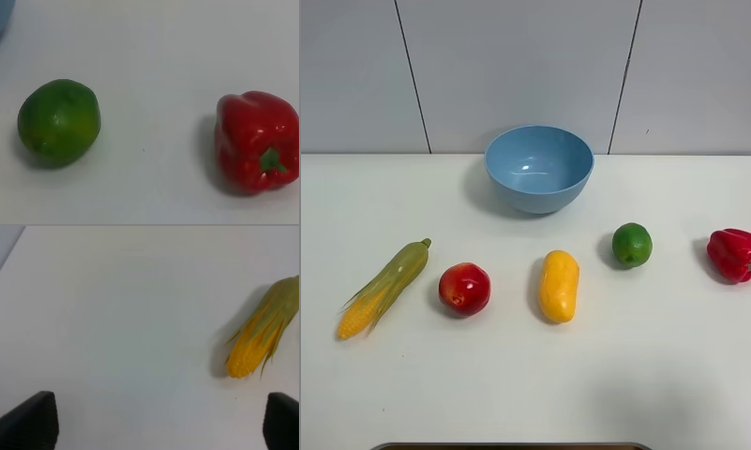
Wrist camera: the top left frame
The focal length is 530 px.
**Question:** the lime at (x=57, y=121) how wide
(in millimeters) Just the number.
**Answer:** 75

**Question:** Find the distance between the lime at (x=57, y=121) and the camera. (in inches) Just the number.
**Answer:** 17.4

